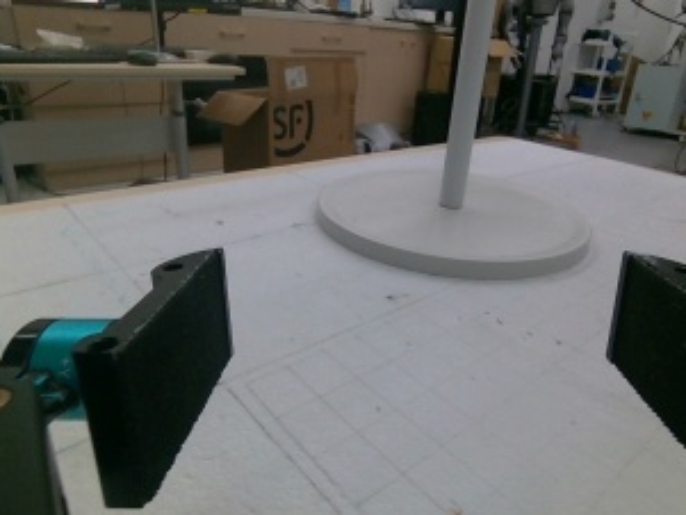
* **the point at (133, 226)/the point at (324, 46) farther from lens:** The point at (324, 46).
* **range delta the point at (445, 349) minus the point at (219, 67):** -138.6 centimeters.
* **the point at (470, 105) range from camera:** 34.7 centimeters.
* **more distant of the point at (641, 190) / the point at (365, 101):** The point at (365, 101).
